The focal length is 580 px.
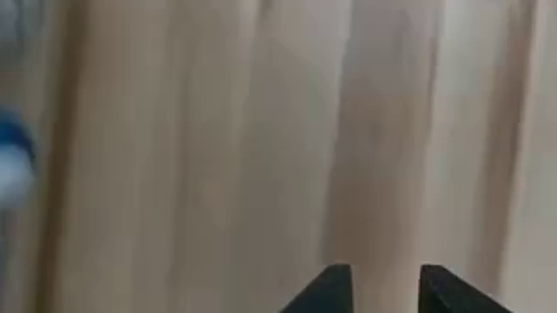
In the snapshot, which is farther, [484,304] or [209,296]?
[209,296]

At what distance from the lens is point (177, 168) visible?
279 mm

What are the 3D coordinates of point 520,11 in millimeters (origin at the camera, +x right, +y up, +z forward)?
(115, 69, 268)

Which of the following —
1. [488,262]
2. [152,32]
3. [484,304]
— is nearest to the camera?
[484,304]

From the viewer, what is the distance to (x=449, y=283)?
0.092 meters

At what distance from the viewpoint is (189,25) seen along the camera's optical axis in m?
0.282

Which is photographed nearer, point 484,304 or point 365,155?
point 484,304

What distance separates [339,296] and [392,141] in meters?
0.189

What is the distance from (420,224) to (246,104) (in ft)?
0.329

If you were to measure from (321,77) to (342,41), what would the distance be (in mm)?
20

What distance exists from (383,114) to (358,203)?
4.4 cm

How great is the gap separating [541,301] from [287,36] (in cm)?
17.5

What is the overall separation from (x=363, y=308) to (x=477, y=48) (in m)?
0.135

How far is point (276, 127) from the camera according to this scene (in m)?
0.275

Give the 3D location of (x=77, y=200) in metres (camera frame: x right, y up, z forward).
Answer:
(-0.094, -0.021, 0.282)

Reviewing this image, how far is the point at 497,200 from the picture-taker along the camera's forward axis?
0.264m

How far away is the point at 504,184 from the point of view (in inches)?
10.39

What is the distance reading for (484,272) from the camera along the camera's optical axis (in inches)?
10.33

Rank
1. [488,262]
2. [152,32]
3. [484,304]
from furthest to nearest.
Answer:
[152,32], [488,262], [484,304]

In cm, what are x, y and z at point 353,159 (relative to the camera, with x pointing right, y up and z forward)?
(3.6, -0.1, 27.1)

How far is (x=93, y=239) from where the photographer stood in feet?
0.920

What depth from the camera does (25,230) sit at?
0.780 ft
